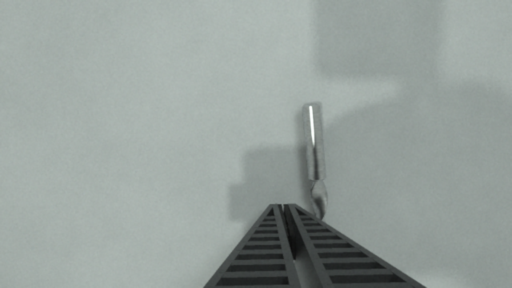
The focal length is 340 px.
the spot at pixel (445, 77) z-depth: 13.8 cm
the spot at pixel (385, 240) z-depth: 14.7 cm
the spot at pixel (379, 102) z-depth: 13.8 cm
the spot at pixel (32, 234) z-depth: 13.9 cm
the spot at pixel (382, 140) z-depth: 14.0 cm
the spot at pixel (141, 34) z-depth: 13.0 cm
